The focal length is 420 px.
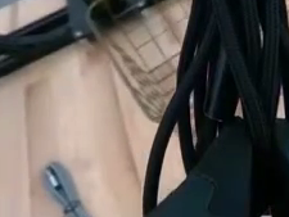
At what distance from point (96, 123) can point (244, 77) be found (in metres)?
0.496

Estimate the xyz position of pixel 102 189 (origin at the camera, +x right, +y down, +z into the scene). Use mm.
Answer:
(-47, 94, 524)

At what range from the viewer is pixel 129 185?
51.2 centimetres

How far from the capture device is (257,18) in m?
0.099

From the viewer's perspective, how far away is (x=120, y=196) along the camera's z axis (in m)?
0.508

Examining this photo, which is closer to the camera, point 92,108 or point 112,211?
point 112,211

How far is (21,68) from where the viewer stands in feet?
2.335

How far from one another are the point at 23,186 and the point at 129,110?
0.525ft

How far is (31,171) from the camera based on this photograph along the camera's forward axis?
0.583 m

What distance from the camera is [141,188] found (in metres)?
0.503

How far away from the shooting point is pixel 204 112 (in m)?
0.111

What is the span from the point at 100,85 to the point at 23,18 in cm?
25.8

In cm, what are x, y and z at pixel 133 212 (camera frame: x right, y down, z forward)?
(-1.0, 11.5, 49.2)

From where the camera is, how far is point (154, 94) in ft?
1.857

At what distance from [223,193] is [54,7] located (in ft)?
2.446

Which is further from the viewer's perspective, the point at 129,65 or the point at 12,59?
the point at 12,59

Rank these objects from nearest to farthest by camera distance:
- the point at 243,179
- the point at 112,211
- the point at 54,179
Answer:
the point at 243,179, the point at 112,211, the point at 54,179

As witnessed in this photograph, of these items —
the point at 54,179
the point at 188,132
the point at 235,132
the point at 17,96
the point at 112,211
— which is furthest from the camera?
the point at 17,96

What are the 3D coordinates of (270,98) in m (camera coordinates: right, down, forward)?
(0.030, -0.002, 0.098)

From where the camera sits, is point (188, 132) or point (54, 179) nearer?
point (188, 132)

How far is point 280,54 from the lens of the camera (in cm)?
10.3

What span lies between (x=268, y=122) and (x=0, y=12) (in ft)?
2.655
